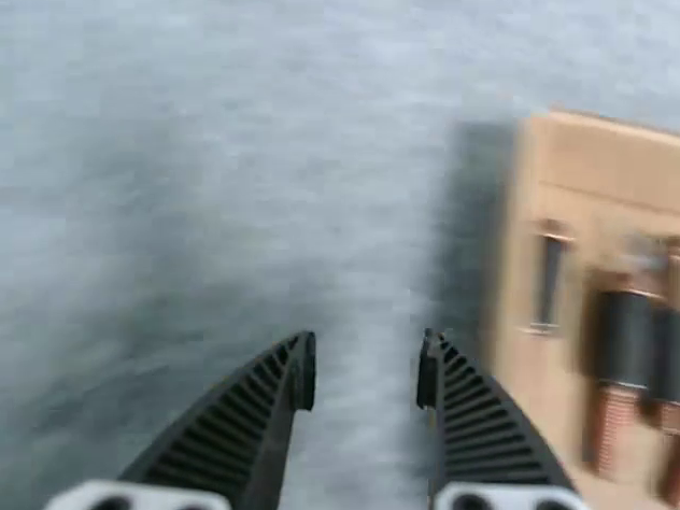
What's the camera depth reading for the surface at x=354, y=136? 21.8 centimetres
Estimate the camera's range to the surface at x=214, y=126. 21.9 centimetres
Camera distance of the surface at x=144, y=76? 23.0 centimetres
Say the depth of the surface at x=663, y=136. 17.2 centimetres
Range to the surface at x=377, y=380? 17.6 centimetres
